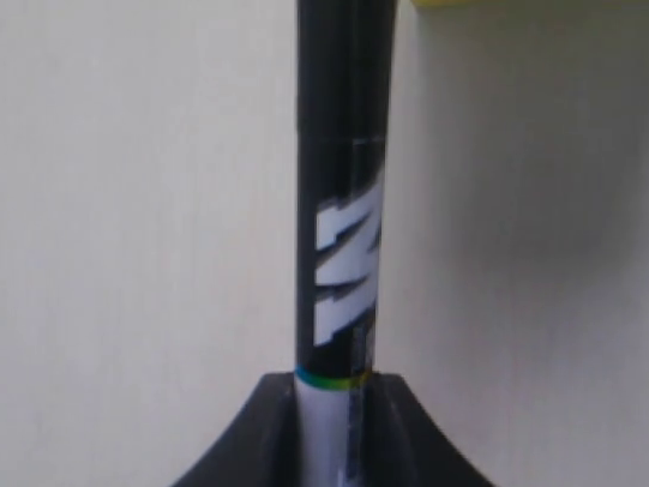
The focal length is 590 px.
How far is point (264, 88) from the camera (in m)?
0.152
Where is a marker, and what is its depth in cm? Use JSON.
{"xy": [346, 35], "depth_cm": 7.8}
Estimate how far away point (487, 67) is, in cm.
13.4
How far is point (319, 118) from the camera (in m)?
0.082
